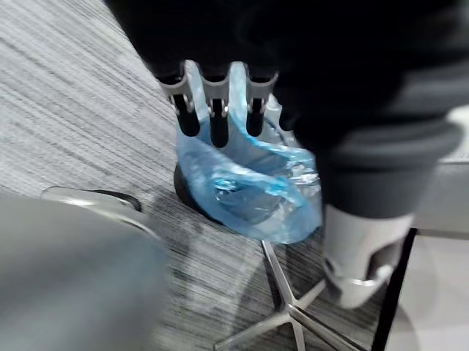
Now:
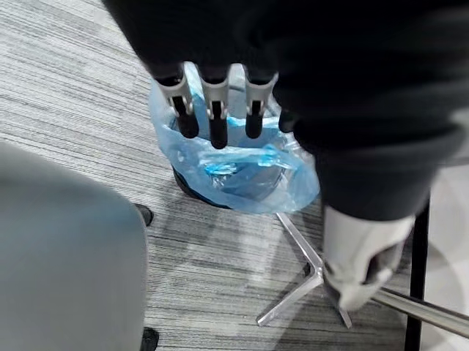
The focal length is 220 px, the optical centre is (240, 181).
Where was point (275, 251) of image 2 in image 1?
[251, 278]
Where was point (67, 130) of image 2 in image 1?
[84, 108]
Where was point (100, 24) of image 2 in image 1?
hidden
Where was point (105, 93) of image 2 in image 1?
[132, 84]
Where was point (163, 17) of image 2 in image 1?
on the gripper
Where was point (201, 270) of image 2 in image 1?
[173, 279]
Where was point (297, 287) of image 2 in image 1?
[264, 320]
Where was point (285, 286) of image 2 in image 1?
[252, 316]
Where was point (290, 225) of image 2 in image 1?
[272, 255]
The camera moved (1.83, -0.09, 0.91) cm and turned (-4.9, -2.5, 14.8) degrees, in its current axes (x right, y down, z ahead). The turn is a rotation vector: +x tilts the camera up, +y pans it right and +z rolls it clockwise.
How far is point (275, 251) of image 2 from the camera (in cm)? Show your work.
Match in image 1: (251, 278)
Lens distortion: small
Without the rotation = (251, 278) rotated by (4.9, 2.5, -14.8) degrees = (281, 250)
Shift in x = 281 - 275 = 6 px, too small to triangulate
Depth: about 64.8 cm
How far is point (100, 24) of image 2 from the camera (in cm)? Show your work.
Match in image 1: hidden, so can't triangulate
Depth: about 53.2 cm
